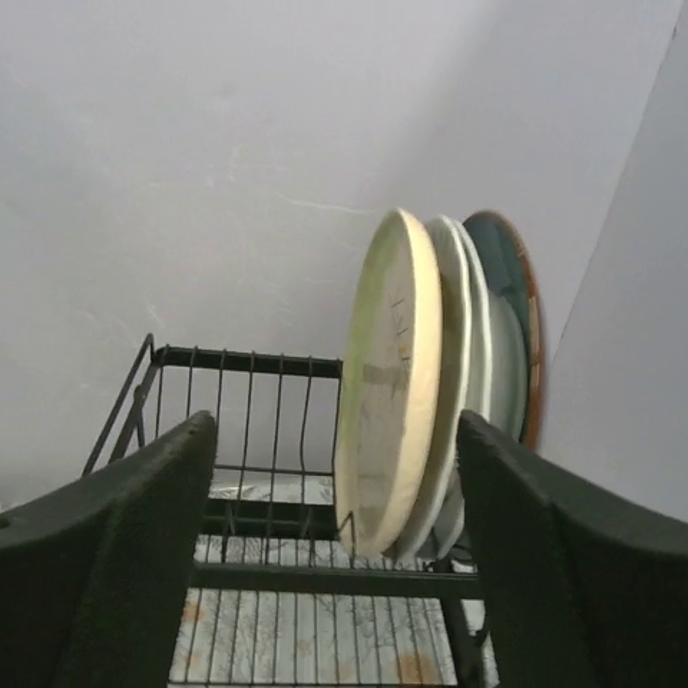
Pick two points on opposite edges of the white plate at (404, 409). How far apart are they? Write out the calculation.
Actual size ≈ 17.6 cm
Edge pixels: (374, 553), (405, 212)
Size in the image = √((405 - 374)² + (553 - 212)²) = 342 px
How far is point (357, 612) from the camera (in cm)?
53.6
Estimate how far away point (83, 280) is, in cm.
53.3
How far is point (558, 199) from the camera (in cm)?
60.5
